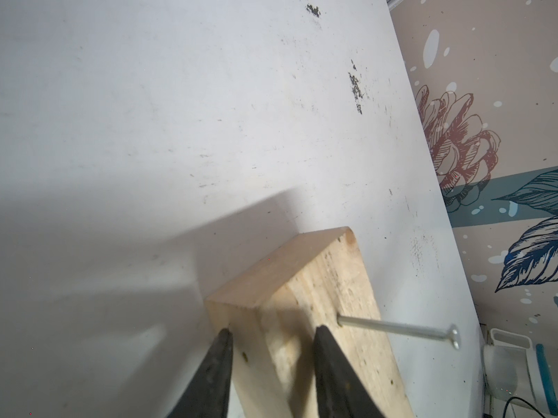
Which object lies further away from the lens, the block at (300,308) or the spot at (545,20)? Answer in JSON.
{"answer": "spot at (545,20)"}
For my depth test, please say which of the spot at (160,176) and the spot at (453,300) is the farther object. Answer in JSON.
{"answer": "spot at (453,300)"}
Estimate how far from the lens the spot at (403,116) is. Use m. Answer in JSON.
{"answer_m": 0.400}
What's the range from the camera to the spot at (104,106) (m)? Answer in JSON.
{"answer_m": 0.092}
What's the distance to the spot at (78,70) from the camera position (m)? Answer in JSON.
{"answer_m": 0.088}
